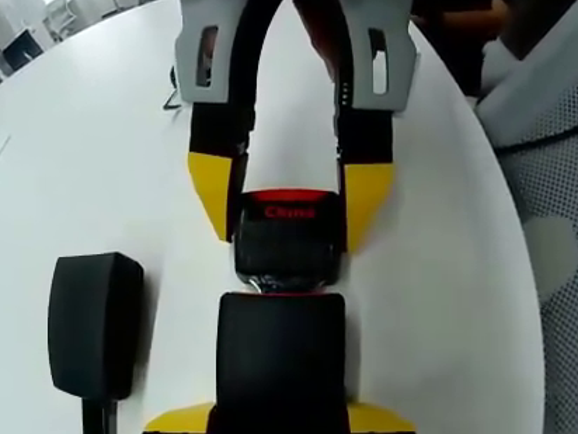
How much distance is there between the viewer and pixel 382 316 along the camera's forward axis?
0.130 metres

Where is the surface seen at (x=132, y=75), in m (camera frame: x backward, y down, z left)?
(-0.272, -0.165, 0.168)

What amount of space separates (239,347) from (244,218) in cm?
5.8

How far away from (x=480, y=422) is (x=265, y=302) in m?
0.124

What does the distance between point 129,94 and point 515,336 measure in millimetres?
359

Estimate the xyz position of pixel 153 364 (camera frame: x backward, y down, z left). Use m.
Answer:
(-0.124, 0.072, 0.068)

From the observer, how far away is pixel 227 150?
0.406 ft

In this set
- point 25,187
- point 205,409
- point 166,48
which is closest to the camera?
point 205,409

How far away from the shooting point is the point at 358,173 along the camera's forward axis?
121 millimetres

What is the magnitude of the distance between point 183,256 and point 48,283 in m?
0.109

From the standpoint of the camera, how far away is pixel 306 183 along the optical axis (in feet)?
0.563

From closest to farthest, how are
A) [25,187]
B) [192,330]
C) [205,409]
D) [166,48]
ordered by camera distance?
[205,409], [192,330], [25,187], [166,48]

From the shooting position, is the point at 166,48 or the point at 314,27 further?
the point at 166,48

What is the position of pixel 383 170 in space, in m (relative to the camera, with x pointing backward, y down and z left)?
(-0.120, -0.020, -0.039)

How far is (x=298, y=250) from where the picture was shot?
12.7 cm

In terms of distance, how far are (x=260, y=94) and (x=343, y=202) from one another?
135 millimetres

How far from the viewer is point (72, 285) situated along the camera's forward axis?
116mm

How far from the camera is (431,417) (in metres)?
0.103

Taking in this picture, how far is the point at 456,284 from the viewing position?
0.444ft

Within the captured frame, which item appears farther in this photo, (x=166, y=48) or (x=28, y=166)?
(x=166, y=48)

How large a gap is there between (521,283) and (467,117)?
0.137 m

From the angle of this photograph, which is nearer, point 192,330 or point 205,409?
point 205,409

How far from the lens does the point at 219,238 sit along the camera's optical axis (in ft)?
0.487
